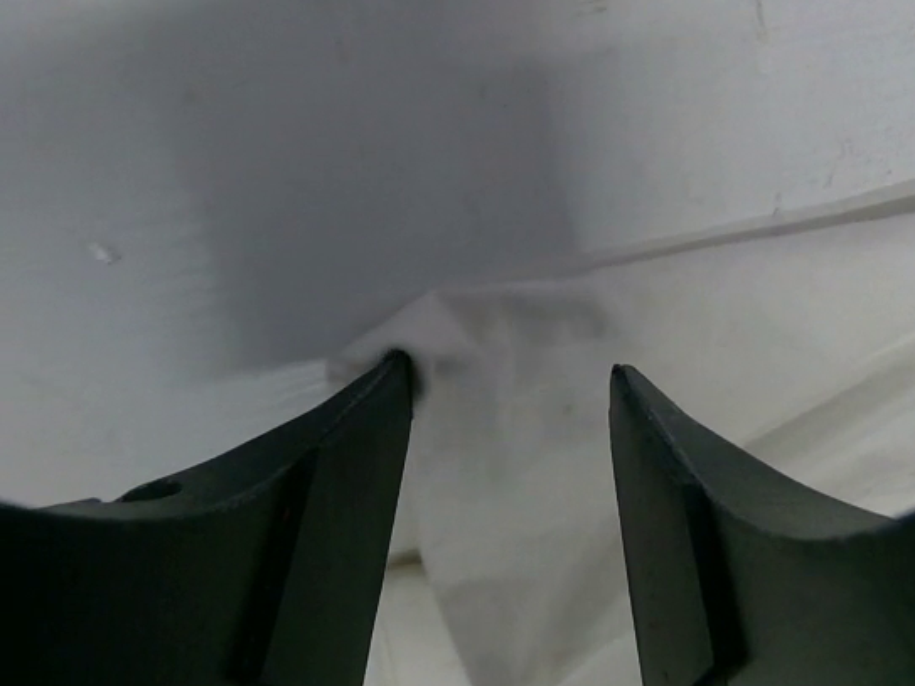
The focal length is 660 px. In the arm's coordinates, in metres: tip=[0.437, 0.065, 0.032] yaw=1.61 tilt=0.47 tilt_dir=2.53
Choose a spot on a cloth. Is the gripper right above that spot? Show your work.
Cloth: at (882, 343)
Where the gripper would land: (493, 336)
Gap right in the image: about 0.124 m
Gap up in the image: about -0.024 m
Image right, in the arm's axes = (cos(yaw), sin(yaw)) = (cos(1.61), sin(1.61)) = (-0.039, 0.999)
Image up, in the arm's axes = (-sin(yaw), cos(yaw)) = (-0.999, -0.039)
Move = gap right * image right + gap up * image up = 0.124 * (-0.039, 0.999) + (-0.024) * (-0.999, -0.039) = (0.019, 0.125) m
Target = tip + move = (0.437, 0.065) + (0.019, 0.125) = (0.456, 0.190) m
Distance to move = sqrt(0.019^2 + 0.125^2) = 0.126 m
Lined up (within 0.02 m)? 0.126 >= 0.02, so no
